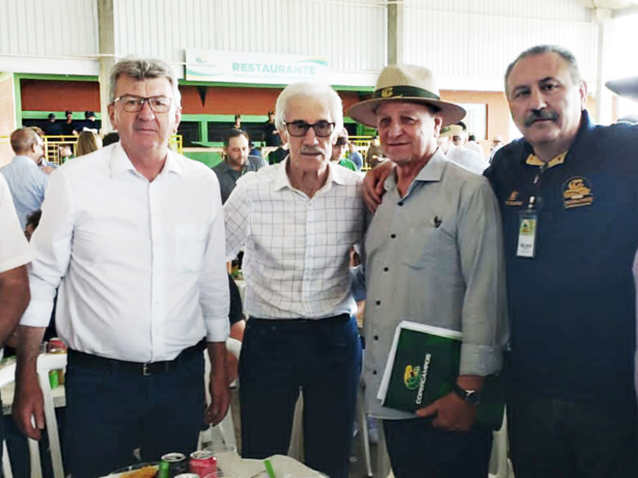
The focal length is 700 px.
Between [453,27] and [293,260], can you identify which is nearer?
[293,260]

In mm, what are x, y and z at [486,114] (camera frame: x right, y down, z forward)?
(4788, -3566, 20036)

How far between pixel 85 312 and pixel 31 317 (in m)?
0.20

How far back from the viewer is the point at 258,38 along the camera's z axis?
51.0 feet

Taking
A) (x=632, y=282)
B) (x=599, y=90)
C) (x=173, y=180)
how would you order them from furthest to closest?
(x=599, y=90) > (x=173, y=180) > (x=632, y=282)

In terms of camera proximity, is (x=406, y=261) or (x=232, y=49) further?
(x=232, y=49)

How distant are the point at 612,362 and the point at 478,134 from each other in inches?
735

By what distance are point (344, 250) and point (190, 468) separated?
114 cm

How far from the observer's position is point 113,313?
2.36 meters

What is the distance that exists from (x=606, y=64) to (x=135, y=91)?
1942 centimetres

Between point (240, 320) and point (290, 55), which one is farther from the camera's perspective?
point (290, 55)

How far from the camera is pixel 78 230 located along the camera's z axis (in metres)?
2.36

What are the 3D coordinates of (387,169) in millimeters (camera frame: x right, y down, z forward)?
(260, -264, 2658)

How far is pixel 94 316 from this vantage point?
2.37 m

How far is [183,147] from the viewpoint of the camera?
53.4ft

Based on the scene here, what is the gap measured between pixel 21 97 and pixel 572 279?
52.2ft

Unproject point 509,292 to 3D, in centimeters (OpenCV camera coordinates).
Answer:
(64, 18, 234)

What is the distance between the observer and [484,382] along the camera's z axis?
2289mm

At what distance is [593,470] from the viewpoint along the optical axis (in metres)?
2.13

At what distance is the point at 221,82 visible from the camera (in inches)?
611

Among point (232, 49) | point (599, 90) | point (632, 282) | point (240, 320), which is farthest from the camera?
point (599, 90)

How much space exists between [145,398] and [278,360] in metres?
0.52

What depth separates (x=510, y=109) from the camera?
2468mm
